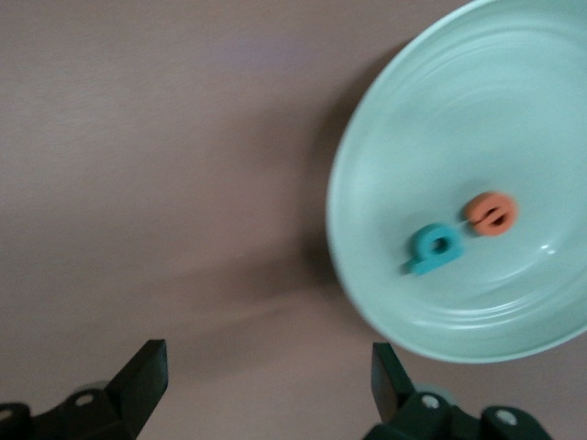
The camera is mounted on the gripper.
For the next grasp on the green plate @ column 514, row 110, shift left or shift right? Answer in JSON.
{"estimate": "right"}
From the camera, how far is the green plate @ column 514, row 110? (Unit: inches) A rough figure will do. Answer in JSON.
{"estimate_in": 7}
